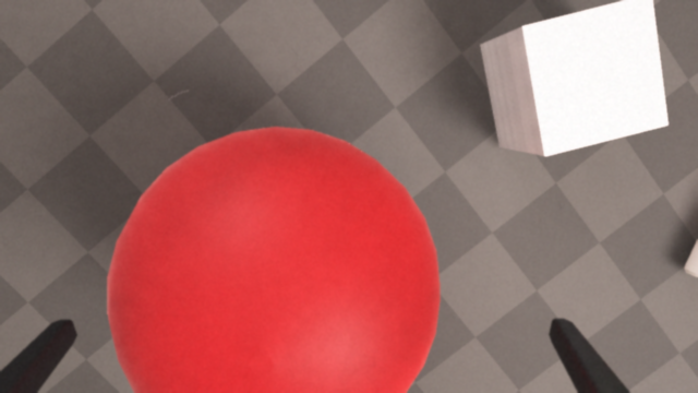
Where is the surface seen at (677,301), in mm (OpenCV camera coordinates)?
(110, 35, 162)

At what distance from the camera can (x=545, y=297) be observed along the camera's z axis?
160 millimetres

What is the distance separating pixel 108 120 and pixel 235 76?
39mm

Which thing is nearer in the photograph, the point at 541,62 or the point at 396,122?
the point at 541,62

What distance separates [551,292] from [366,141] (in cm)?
7.9

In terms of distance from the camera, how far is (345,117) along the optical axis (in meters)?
0.15

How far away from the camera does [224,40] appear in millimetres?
141

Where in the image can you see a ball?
(274,272)

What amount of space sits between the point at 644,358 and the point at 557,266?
46 mm

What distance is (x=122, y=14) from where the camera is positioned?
138 mm

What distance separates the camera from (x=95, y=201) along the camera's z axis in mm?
147

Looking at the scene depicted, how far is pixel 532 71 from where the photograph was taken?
116 millimetres

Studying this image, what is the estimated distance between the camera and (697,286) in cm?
16.2

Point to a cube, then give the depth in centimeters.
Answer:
[576,79], 11.7 centimeters

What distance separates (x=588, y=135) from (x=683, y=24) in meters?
0.06

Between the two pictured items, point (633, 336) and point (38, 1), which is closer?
point (38, 1)

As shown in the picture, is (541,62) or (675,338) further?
(675,338)

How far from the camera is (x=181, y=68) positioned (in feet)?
0.46

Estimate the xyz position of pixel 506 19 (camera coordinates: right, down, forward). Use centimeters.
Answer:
(4.7, -5.3, 14.4)
